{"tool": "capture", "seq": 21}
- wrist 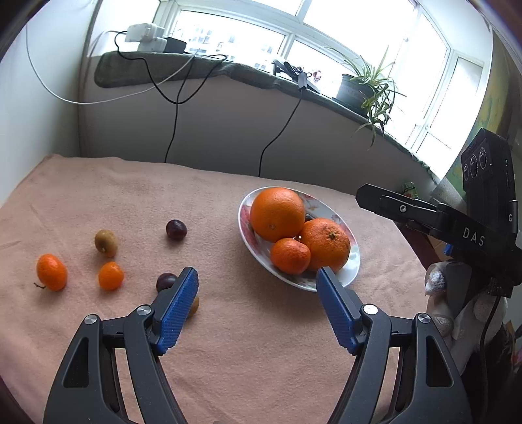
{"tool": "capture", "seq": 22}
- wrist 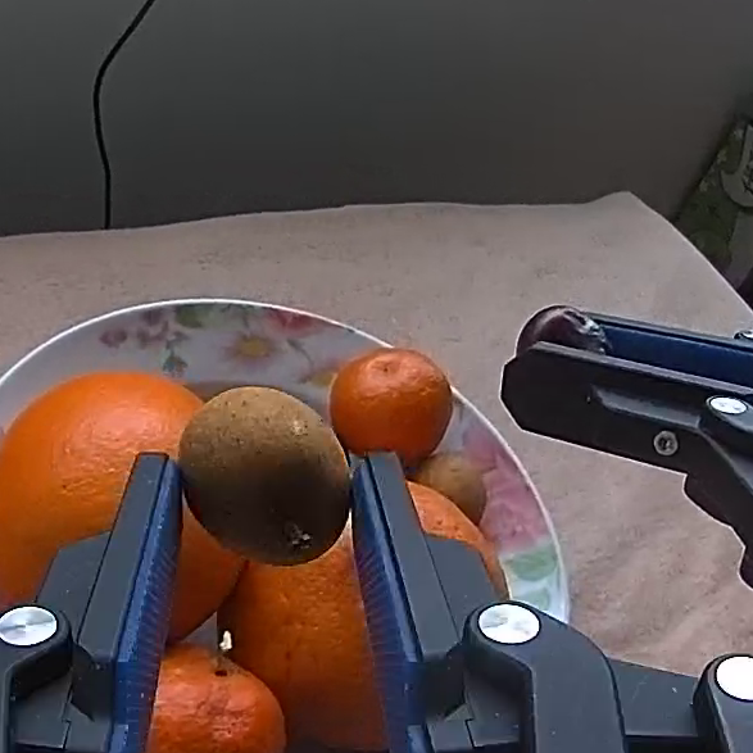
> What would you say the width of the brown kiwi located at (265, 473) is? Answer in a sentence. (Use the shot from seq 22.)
The span of the brown kiwi located at (265, 473) from edge to edge is 1.0 inches.
